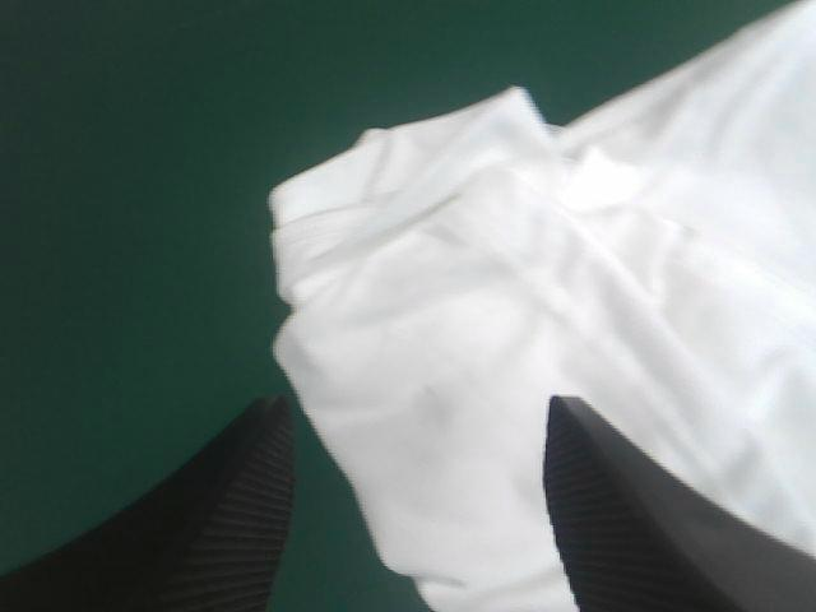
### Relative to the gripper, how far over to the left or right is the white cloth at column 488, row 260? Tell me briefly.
Something like 0.030m to the right.

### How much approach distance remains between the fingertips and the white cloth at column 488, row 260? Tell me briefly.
Around 0.125m forward.

